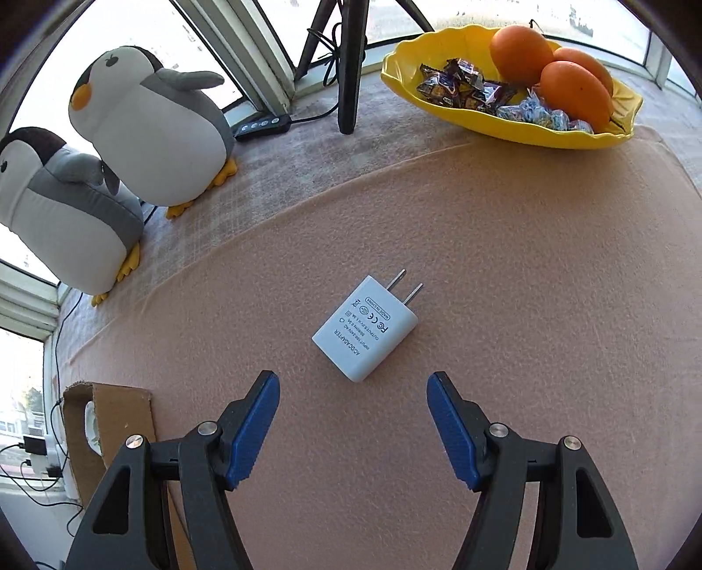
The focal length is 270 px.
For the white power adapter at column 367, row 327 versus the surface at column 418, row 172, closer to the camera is the white power adapter at column 367, row 327.
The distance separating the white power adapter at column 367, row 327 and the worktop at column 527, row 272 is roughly 10.4 cm.
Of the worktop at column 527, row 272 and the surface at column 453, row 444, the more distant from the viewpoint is the worktop at column 527, row 272.
